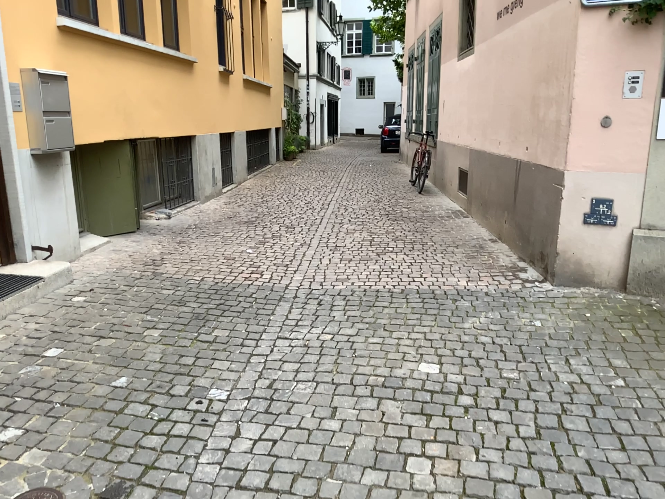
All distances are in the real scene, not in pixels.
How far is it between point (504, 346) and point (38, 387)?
259 cm

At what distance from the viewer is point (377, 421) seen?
257 cm

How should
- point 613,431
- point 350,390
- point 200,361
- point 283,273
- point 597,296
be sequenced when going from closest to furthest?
point 613,431 < point 350,390 < point 200,361 < point 597,296 < point 283,273

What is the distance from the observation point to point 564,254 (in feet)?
14.2

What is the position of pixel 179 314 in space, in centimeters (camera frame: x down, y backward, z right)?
(46, -390, -104)

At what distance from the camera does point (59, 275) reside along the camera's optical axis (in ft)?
14.7

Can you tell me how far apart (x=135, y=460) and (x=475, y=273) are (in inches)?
132

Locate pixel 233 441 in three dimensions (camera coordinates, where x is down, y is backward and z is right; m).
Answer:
(0.85, -2.43, -0.41)

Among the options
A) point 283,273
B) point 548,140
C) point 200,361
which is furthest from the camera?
point 283,273

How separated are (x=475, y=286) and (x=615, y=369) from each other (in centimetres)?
159

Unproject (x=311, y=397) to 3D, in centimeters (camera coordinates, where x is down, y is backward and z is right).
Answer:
(75, -280, -8)

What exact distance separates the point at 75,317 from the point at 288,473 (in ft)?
7.25

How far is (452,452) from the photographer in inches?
91.3

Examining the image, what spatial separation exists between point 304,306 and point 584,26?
287 centimetres

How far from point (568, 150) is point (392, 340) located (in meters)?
2.06

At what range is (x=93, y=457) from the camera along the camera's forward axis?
7.46 feet

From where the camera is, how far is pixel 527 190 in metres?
4.92

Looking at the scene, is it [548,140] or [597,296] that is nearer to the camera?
[597,296]

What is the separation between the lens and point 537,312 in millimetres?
3871

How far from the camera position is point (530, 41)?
4766mm

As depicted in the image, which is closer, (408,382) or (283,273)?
(408,382)

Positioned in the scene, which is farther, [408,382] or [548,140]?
[548,140]

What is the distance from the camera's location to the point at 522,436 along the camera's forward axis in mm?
2412
